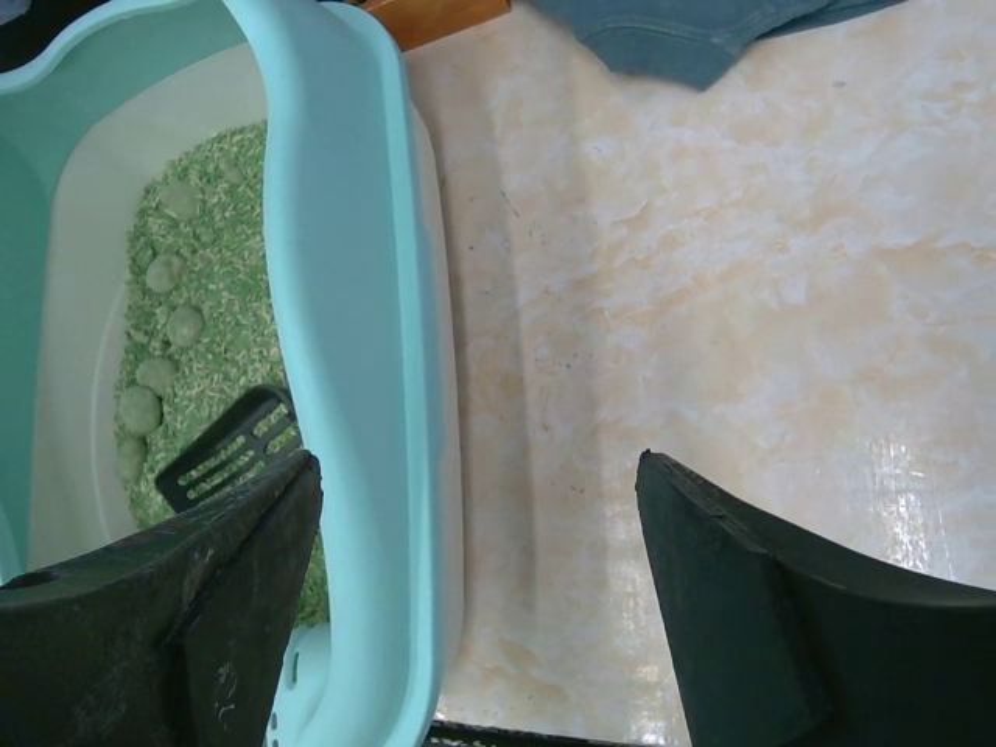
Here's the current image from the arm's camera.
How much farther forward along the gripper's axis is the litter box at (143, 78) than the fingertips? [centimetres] About 35.1 cm.
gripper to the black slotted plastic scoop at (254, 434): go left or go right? Left.
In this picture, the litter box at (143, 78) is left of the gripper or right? Left.
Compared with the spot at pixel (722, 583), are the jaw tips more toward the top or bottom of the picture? Top.
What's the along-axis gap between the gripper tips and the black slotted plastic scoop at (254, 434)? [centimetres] About 17.0 cm.
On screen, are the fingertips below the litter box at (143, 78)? Yes.
